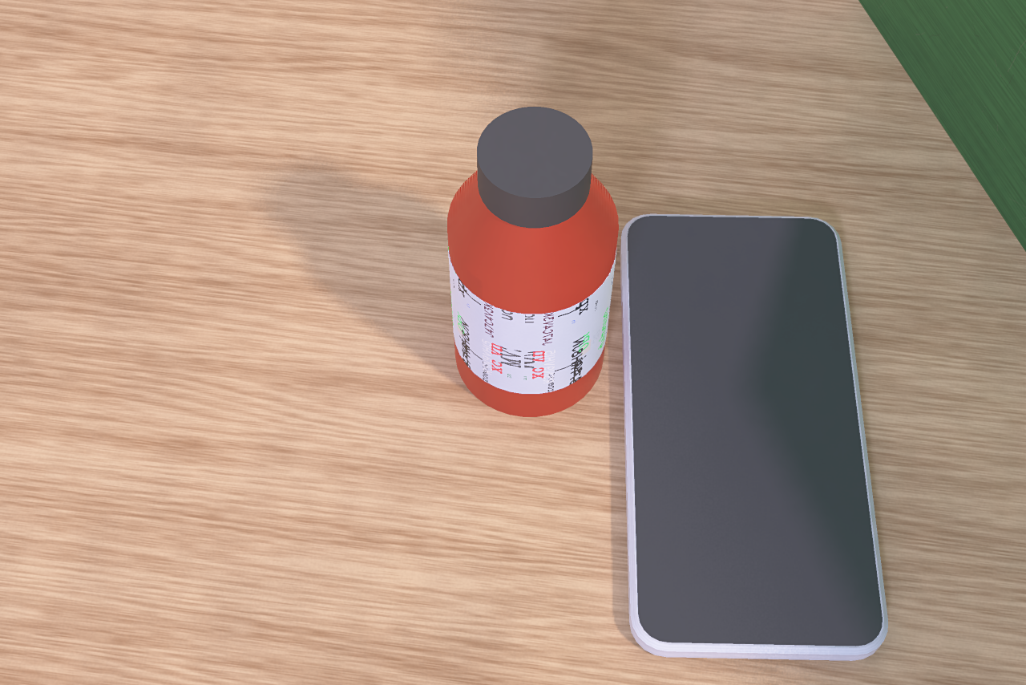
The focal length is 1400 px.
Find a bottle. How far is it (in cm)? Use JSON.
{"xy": [531, 265], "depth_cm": 37.0}
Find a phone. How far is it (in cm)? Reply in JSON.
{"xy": [745, 443], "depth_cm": 42.1}
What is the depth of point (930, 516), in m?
0.418
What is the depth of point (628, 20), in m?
0.521
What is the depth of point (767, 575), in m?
0.399
